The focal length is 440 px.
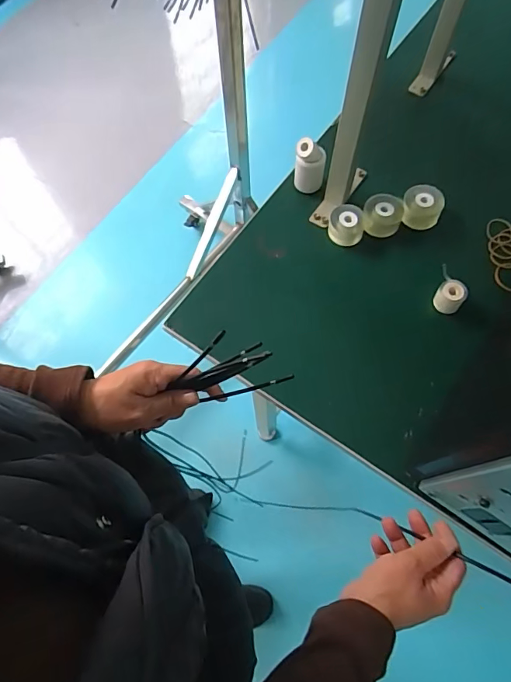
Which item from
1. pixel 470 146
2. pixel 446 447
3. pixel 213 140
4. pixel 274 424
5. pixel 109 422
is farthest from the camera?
pixel 213 140

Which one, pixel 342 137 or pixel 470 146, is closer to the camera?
pixel 342 137

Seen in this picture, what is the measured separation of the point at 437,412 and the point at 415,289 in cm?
17.8

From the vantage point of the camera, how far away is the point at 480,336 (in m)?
0.557

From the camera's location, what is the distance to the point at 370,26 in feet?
1.417

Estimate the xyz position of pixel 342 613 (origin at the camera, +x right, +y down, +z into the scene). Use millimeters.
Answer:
(72, 223, 359)

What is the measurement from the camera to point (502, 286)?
1.962ft

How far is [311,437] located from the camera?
4.065 feet

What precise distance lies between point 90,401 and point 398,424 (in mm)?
359

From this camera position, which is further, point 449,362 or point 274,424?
point 274,424

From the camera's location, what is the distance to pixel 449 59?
768 mm

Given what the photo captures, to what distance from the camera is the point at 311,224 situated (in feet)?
2.137

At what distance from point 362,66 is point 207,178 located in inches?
55.01

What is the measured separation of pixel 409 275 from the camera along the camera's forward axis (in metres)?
0.623

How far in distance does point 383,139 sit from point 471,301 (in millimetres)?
338

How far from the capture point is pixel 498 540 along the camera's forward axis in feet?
1.456

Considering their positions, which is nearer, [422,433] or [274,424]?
[422,433]

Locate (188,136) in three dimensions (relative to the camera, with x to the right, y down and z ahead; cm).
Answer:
(-26.0, -79.3, 169.8)

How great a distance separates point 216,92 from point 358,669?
197.0 centimetres

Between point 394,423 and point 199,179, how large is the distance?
152.3 cm

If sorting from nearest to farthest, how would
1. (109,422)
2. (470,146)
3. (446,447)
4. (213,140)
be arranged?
(109,422)
(446,447)
(470,146)
(213,140)

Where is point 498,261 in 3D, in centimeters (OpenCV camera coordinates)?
(34.5, -11.3, 62.0)

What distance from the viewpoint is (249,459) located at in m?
1.106
